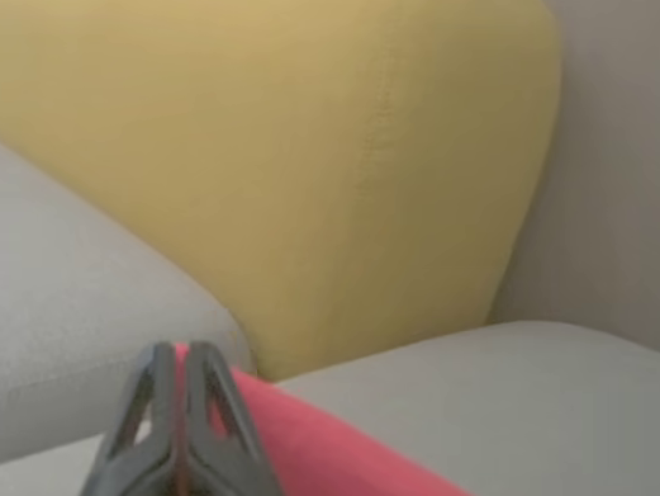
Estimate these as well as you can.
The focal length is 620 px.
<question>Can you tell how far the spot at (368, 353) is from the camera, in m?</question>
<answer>About 0.670m.</answer>
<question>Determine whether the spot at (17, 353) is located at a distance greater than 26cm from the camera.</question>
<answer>Yes.</answer>
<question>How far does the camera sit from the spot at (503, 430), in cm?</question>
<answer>About 44.3cm.</answer>
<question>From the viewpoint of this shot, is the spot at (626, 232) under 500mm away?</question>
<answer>No.</answer>
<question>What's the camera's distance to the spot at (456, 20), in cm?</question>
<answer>About 59.5cm.</answer>
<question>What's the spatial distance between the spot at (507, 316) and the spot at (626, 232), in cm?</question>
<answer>About 16.5cm.</answer>
